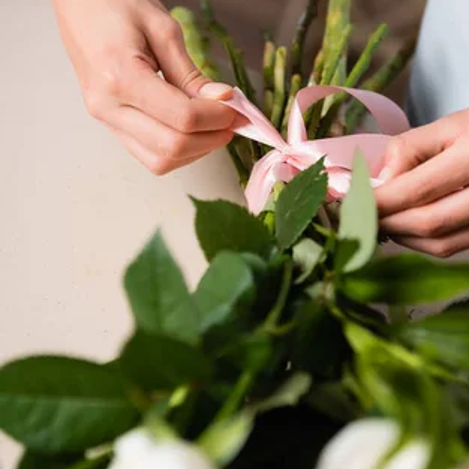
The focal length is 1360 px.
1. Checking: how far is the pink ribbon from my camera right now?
33.9 inches.
